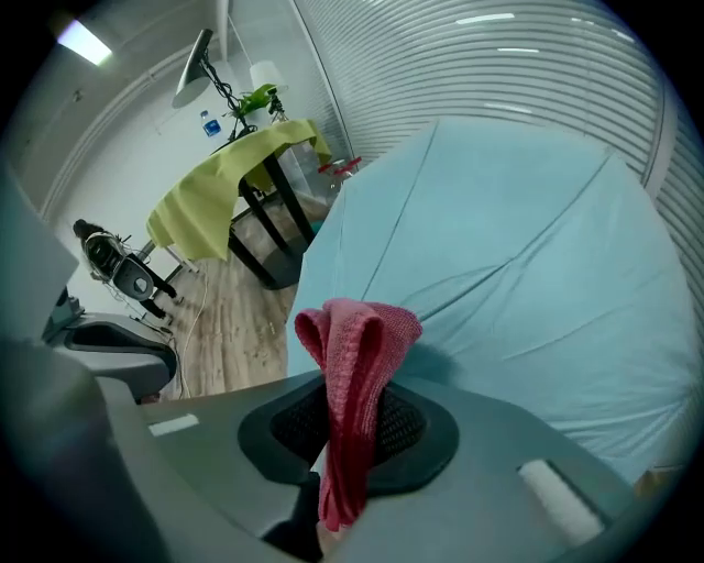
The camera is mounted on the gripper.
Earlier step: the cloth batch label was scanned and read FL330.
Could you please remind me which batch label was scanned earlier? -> FL330
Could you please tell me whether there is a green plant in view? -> Yes, there is.
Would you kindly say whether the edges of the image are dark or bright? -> Mostly dark, especially the corners.
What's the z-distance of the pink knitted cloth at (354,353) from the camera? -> 2.8 inches.
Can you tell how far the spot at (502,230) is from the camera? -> 4.4 inches.
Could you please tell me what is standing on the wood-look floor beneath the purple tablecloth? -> The tablecloth is yellow-green, not purple; a dark-legged table stands beneath it.
